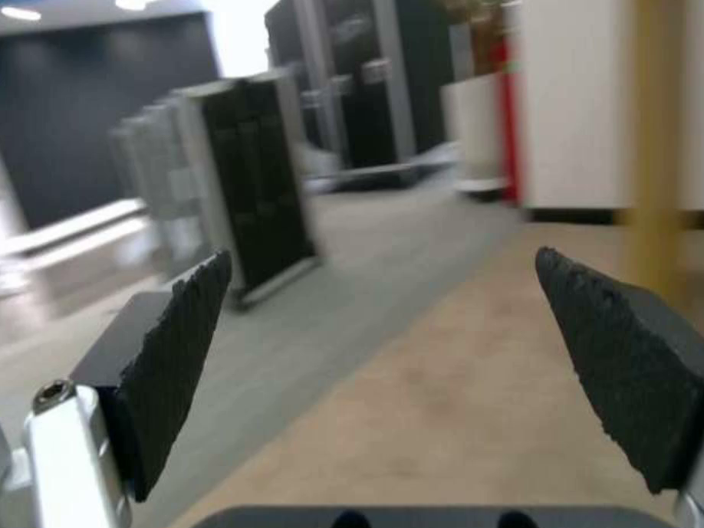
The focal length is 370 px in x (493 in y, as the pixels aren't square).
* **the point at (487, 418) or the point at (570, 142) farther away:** point at (570, 142)
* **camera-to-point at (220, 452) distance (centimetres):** 90
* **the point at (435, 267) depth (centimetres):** 135
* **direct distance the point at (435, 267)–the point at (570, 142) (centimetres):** 56
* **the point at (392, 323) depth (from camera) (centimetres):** 113
